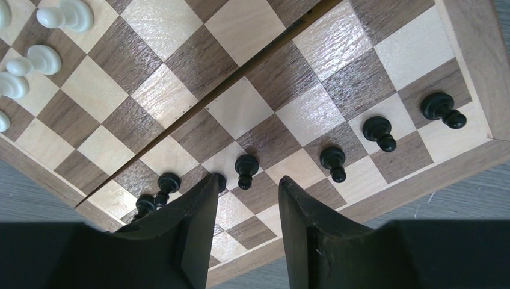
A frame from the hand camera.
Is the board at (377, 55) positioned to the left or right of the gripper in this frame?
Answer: right
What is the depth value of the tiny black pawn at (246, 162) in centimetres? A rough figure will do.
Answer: 16
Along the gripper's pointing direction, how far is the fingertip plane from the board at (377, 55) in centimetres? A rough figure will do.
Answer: 4
